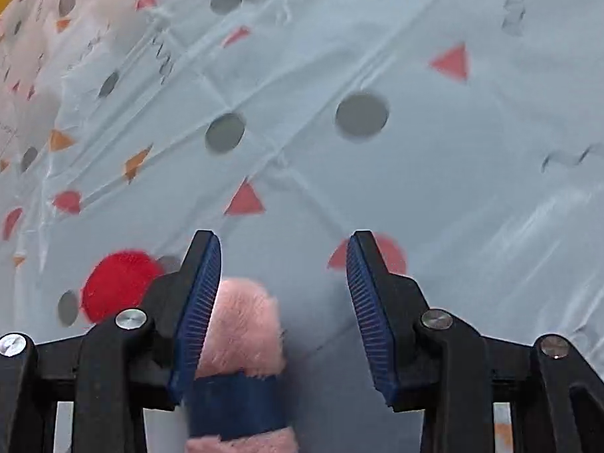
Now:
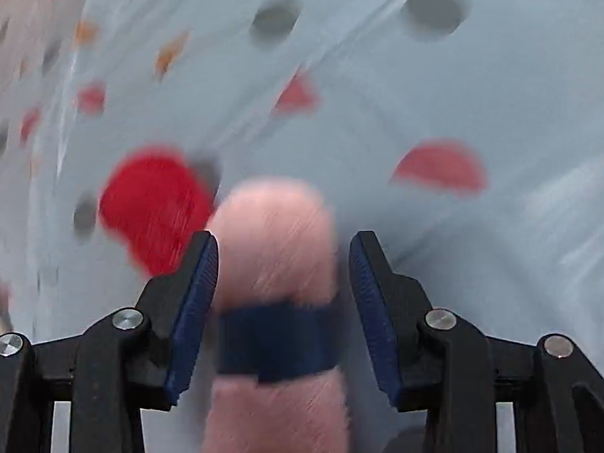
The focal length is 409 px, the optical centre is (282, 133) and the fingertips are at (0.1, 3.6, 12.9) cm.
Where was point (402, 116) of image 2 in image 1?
[337, 211]
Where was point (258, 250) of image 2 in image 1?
[216, 329]
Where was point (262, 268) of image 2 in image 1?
[219, 344]
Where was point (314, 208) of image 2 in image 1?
[262, 296]
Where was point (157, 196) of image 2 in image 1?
[130, 294]
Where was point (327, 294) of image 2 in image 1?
[276, 366]
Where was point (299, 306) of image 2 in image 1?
[253, 375]
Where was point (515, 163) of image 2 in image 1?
[436, 244]
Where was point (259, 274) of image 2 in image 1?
[217, 350]
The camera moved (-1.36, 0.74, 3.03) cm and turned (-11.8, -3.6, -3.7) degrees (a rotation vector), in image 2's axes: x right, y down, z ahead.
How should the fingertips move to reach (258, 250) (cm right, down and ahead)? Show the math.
Same point in image 1: (216, 329)
Lens distortion: too large to triangulate
Depth ≈ 13.9 cm
Right of the camera = (x − centre x) × depth ÷ focal length = (258 − 282) × 13.9 ÷ 409 = -0.8 cm
Down from the camera = (y − centre y) × depth ÷ focal length = (250 − 133) × 13.9 ÷ 409 = 4.0 cm
Offset = (right, down, depth) − fingertips = (-0.8, 4.0, 13.9) − (0.1, 3.6, 12.9) = (-0.9, 0.4, 1.0) cm
Between the fingers? maybe
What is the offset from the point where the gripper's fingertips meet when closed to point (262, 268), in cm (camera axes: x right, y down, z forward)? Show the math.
Same point in image 1: (219, 344)
Lens distortion: too large to triangulate
Depth ≈ 13.6 cm
Right of the camera ≈ -0.7 cm
Down from the camera ≈ 4.7 cm
Offset = (right, down, depth) − fingertips = (-0.7, 4.7, 13.6) − (0.1, 3.6, 12.9) = (-0.8, 1.1, 0.7) cm
Between the fingers? maybe
